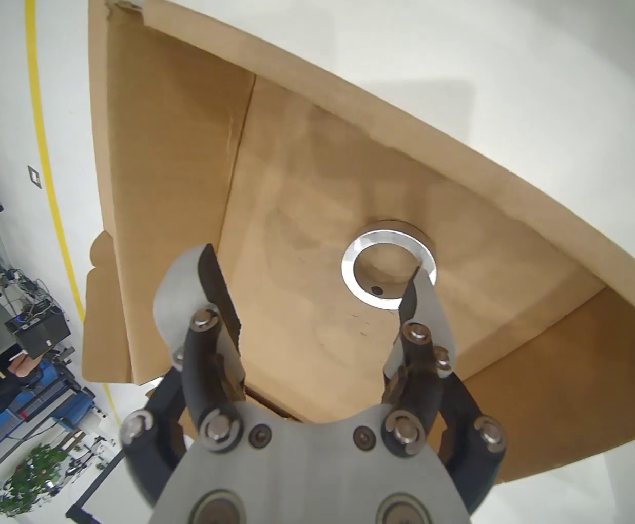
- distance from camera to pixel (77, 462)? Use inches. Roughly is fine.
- 131 in or so.
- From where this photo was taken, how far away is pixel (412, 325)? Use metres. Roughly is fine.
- It's roughly 0.09 m from the lens.
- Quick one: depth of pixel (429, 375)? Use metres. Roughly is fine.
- 0.07 m.
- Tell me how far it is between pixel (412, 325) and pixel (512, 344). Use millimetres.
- 96 mm or so.
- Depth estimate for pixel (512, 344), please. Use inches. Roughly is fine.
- Roughly 6 in.
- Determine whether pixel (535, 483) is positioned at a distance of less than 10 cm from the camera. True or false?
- false
